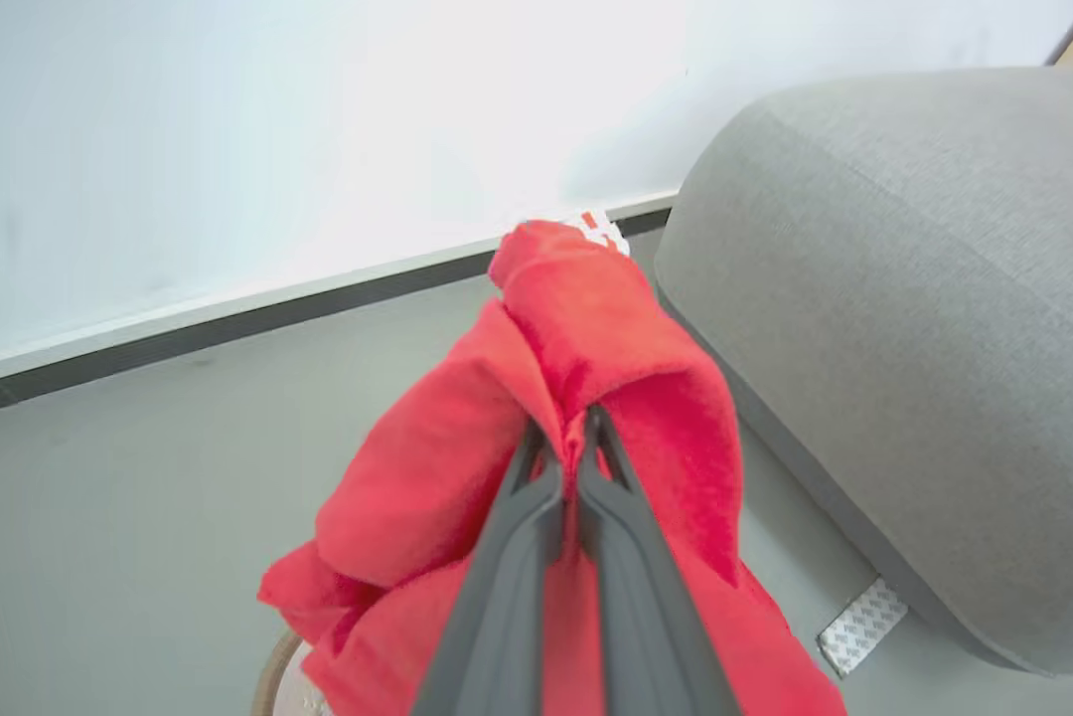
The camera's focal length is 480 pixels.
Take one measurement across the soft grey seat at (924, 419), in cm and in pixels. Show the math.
Real span ≈ 51.5 cm
Opposite edges: (924, 76), (924, 616)
Span in the image = 616 − 76 = 540 px
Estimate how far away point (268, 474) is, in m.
0.497
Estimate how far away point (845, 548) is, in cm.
53.6
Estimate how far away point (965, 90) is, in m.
0.441
